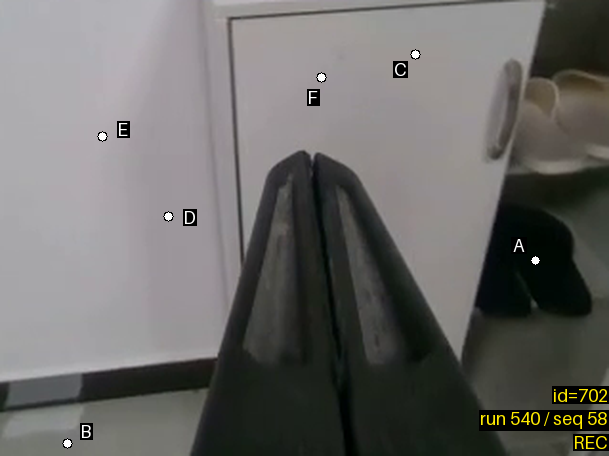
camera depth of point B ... 89.9cm
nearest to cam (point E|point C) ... point C
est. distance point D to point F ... 39.5cm
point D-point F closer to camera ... point F
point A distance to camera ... 75.2cm
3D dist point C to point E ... 39.7cm
